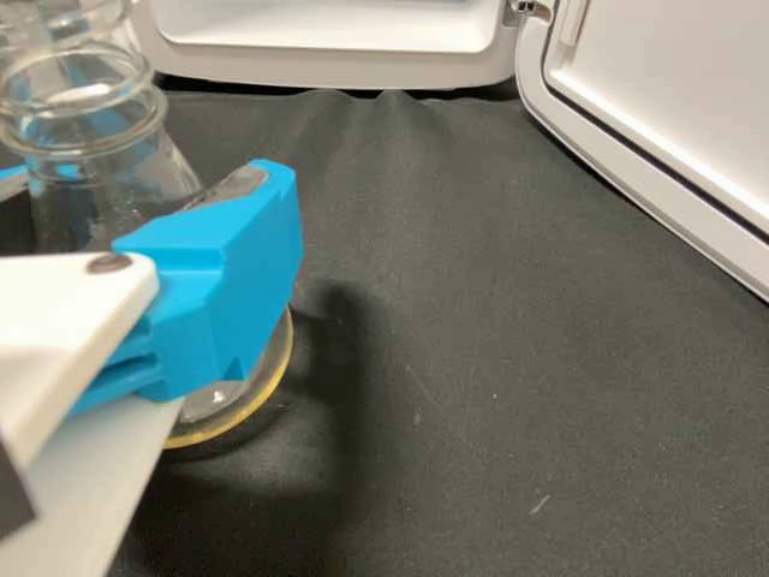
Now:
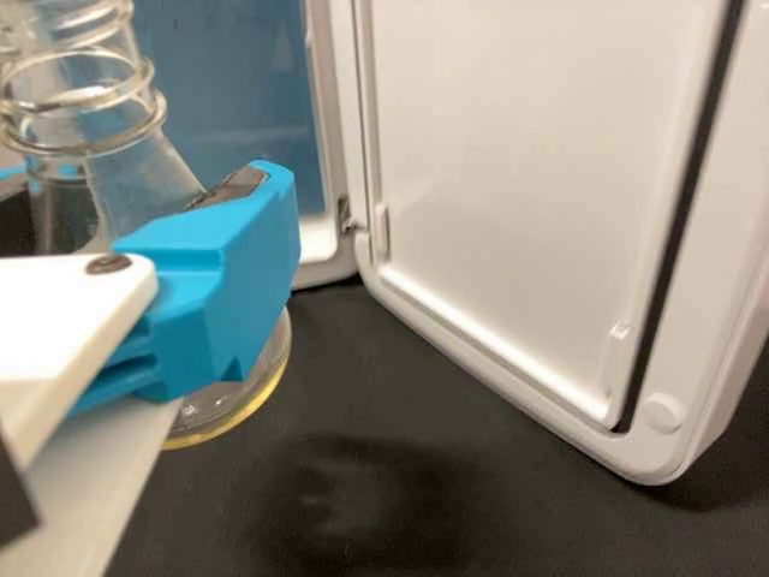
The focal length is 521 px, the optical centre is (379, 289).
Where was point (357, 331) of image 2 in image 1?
[505, 151]
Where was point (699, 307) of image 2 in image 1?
out of view
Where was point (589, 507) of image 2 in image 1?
out of view
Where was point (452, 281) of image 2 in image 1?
[679, 89]
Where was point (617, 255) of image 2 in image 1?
out of view
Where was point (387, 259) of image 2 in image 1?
[567, 57]
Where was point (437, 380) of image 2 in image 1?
[614, 224]
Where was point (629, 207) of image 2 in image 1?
out of view
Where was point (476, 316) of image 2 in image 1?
[704, 143]
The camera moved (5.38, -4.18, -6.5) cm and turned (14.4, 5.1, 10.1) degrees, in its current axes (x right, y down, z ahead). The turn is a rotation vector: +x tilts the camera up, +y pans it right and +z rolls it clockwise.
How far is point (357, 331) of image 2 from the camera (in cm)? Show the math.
Match in image 1: (505, 151)
Lens distortion: small
Corrected for the turn = (505, 151) rotated by (-14.4, -5.1, -10.1) degrees = (440, 271)
Disparity in x = 440 - 357 = 83 px
Pixels from centre = 440 - 379 = 61 px
Depth = (focal length * move right - pixels from centre * move ahead) / disparity = (521 * 5.38 - 61 * (-6.5)) / 83 = (2802.98 - (-396.5)) / 83 = 3199.48 / 83 = 38.5 cm
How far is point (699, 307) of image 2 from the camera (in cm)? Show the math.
Match in image 1: out of view, so can't triangulate
Depth by eye: about 19.6 cm
